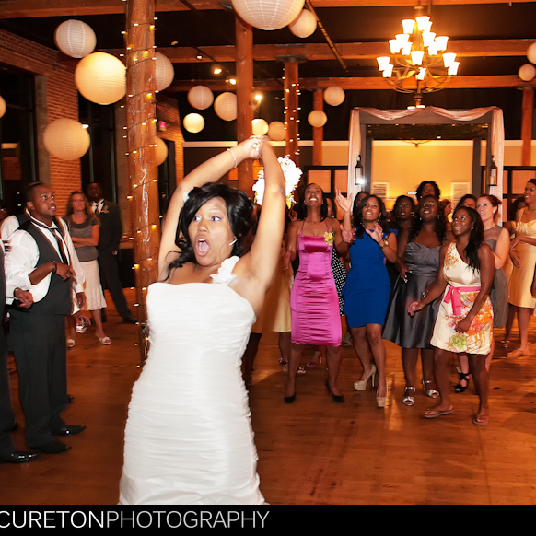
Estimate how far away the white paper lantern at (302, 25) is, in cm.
600.4
